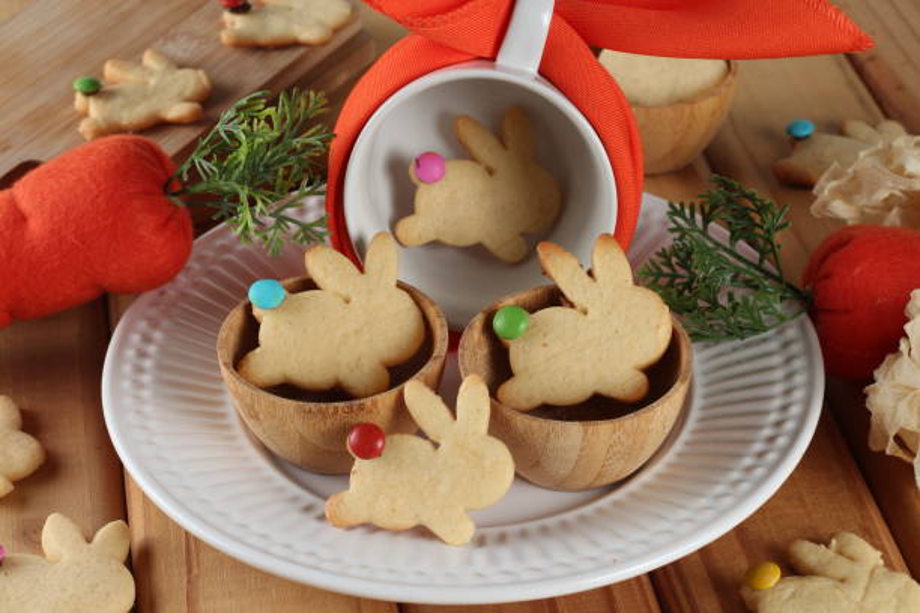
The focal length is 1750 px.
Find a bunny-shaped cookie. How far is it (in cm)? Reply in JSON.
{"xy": [430, 469], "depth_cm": 59.1}
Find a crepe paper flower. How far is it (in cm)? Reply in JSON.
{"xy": [899, 395], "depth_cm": 61.7}
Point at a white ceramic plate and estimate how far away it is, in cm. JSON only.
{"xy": [511, 534], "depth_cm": 60.5}
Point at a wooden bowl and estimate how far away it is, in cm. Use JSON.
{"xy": [585, 424], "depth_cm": 58.5}
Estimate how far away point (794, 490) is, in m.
0.642
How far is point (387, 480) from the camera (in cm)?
58.9
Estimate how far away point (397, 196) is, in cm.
69.9
